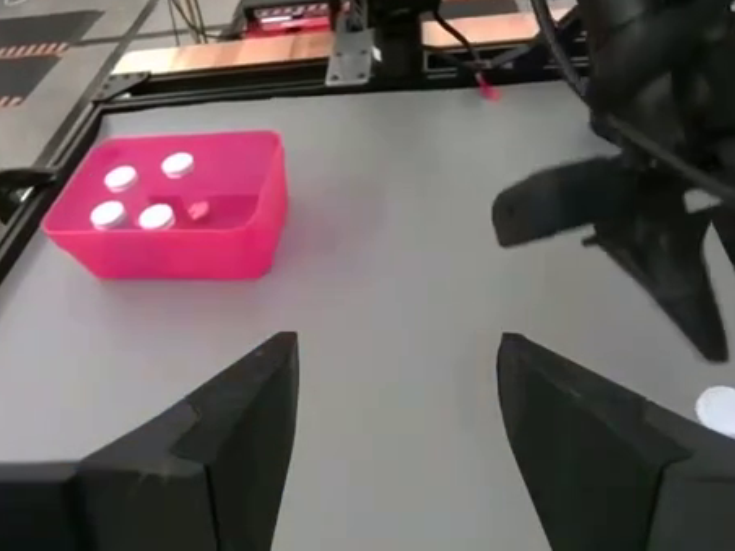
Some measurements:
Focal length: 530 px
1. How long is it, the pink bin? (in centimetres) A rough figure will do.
20 centimetres
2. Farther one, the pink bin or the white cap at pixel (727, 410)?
the pink bin
